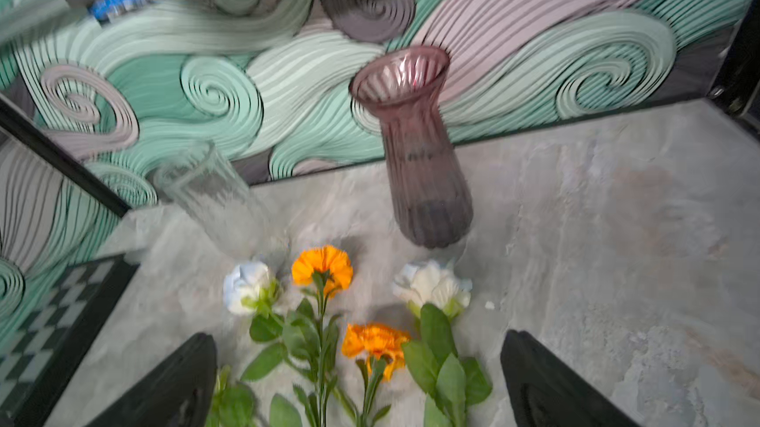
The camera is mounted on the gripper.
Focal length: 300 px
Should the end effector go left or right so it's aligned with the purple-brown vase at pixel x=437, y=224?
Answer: right
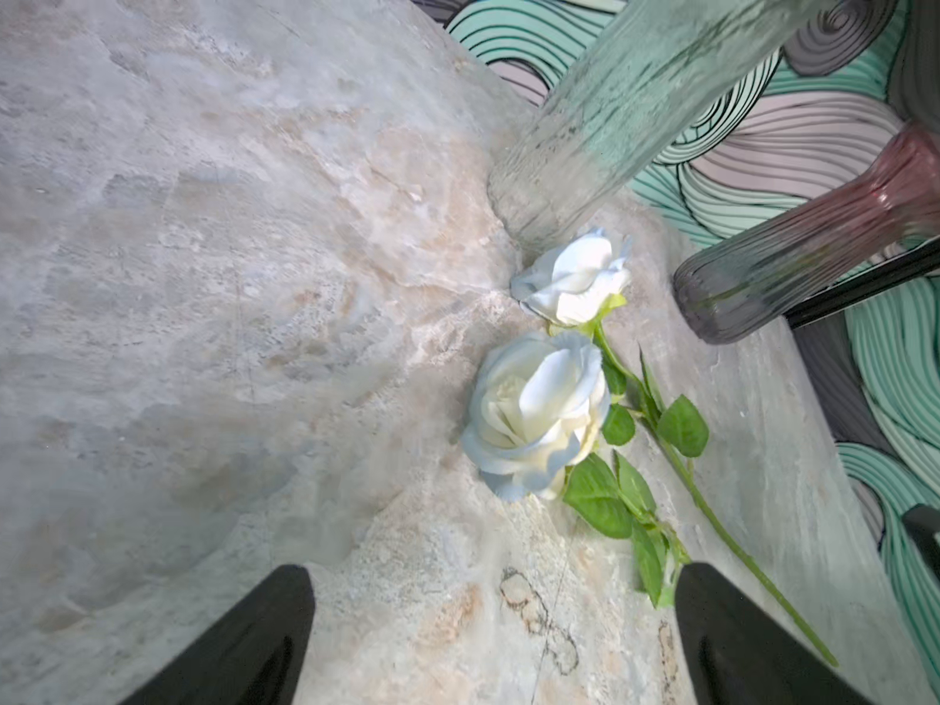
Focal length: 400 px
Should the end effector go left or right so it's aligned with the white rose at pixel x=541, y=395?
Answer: right
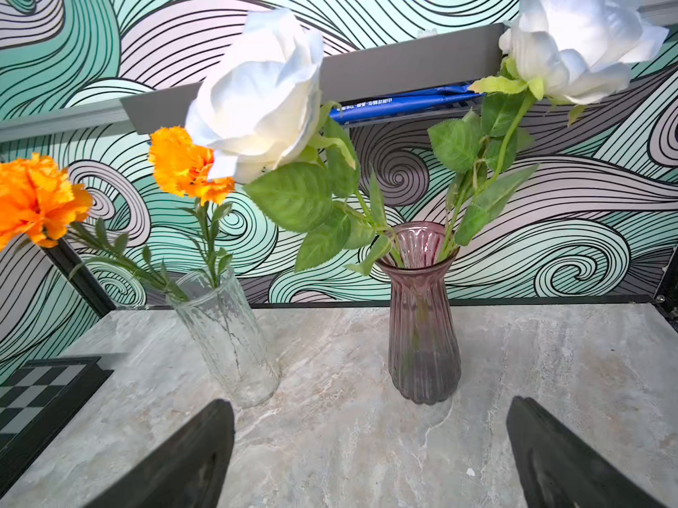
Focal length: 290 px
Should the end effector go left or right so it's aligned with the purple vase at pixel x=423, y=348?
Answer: right
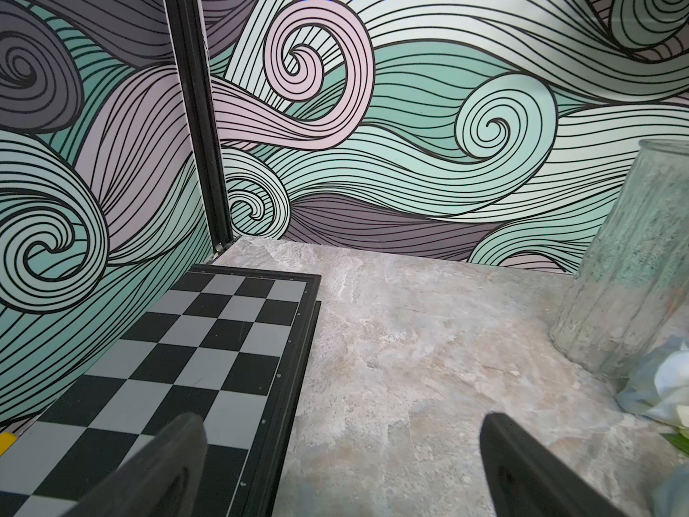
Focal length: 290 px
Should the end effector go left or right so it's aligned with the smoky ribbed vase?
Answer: right
